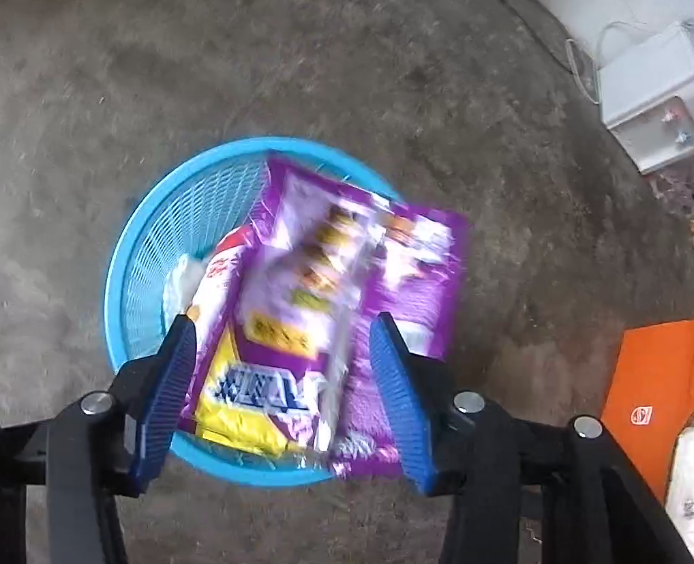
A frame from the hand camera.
**Question:** Depth of the point at column 591, row 63 from the viewer? (in cm) Tell me briefly.
**Answer:** Relative to the camera, the point at column 591, row 63 sits at a depth of 103cm.

**Question:** Depth of the point at column 549, row 472 from the viewer? (in cm) Tell me briefly.
**Answer:** Relative to the camera, the point at column 549, row 472 sits at a depth of 7cm.

**Question:** Depth of the point at column 485, row 248 from the viewer? (in cm) Tell me briefly.
**Answer:** Relative to the camera, the point at column 485, row 248 sits at a depth of 67cm.

**Question:** Depth of the point at column 450, row 125 from the viewer? (in cm) Tell me briefly.
**Answer:** Relative to the camera, the point at column 450, row 125 sits at a depth of 67cm.

**Question:** Depth of the point at column 525, row 97 from the viewer? (in cm) Tell me briefly.
**Answer:** Relative to the camera, the point at column 525, row 97 sits at a depth of 80cm.

